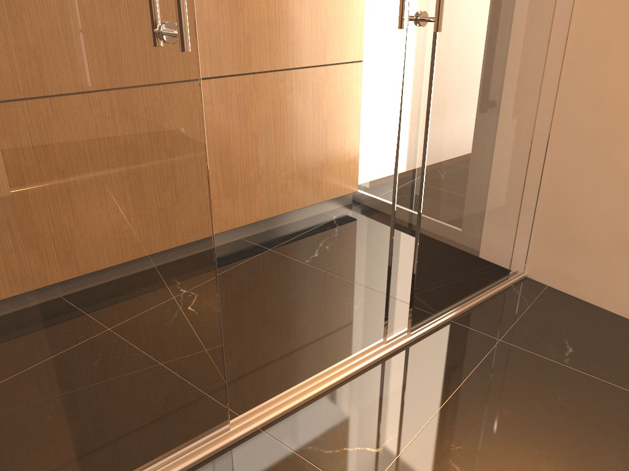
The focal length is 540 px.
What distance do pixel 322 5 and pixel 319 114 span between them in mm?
588

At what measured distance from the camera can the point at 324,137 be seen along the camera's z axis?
3263mm

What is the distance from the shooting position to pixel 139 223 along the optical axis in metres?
1.34

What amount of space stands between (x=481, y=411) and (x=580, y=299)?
39.5 inches

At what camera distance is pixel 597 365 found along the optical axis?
213cm

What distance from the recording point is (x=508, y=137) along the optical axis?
225 cm

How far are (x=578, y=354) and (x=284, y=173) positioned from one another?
5.84 ft

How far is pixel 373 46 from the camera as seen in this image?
3.24m

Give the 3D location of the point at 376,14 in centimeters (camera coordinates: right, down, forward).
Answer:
(36, -128, 316)

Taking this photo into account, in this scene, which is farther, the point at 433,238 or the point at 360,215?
the point at 360,215

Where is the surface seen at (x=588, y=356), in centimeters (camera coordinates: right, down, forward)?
(110, 48, 218)

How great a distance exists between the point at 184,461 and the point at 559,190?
1963mm

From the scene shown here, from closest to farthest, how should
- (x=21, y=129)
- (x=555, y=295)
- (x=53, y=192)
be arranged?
(x=21, y=129), (x=53, y=192), (x=555, y=295)

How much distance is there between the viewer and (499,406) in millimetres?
1917

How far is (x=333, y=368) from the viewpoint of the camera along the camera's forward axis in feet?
6.84

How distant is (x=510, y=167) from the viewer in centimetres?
233

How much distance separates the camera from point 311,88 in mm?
3082

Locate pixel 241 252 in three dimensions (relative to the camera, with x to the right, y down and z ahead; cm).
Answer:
(-41, 10, 301)

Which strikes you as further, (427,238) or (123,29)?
(427,238)

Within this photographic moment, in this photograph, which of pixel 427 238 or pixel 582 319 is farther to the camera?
pixel 582 319

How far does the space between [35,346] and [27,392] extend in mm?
124

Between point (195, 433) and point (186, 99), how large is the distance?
1.02m

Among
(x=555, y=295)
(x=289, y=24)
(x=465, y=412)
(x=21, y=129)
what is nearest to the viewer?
(x=21, y=129)
